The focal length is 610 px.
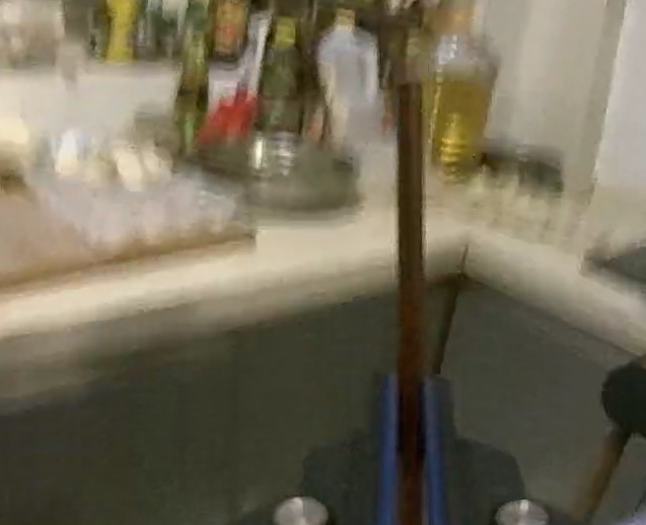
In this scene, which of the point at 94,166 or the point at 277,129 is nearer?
the point at 94,166

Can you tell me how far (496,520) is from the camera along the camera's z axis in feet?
0.256

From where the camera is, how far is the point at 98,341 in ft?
1.744

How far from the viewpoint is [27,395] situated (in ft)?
1.639

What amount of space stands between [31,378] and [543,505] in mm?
518

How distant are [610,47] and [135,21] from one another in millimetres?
936

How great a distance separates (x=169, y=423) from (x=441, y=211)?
0.549 meters

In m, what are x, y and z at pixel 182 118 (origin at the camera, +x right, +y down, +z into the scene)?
(-0.248, -0.247, 1.027)

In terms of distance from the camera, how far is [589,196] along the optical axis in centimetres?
114.7

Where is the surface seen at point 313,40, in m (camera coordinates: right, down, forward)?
(-0.024, -0.389, 1.031)

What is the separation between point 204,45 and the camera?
42.12 inches

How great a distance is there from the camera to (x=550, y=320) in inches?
30.26

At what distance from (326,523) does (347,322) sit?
0.676m

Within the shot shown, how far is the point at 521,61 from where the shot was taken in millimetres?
1201

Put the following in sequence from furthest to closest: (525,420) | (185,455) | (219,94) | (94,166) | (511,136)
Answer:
(511,136) > (219,94) > (525,420) > (94,166) > (185,455)

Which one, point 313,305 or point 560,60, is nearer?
point 313,305

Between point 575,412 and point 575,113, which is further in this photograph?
point 575,113

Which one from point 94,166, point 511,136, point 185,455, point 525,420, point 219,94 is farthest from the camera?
point 511,136

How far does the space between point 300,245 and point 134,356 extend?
0.849 feet

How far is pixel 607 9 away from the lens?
1.054 meters

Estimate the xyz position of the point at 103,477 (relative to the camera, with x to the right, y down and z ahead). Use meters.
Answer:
(-0.232, 0.218, 0.576)

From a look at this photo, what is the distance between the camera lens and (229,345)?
639mm

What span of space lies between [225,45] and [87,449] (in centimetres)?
81.0
